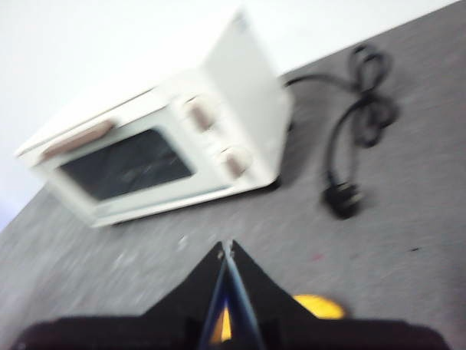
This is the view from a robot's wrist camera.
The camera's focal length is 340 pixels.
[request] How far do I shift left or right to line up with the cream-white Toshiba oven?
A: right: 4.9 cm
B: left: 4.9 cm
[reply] B: left: 4.9 cm
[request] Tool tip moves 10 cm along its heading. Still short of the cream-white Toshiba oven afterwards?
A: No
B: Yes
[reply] B: Yes
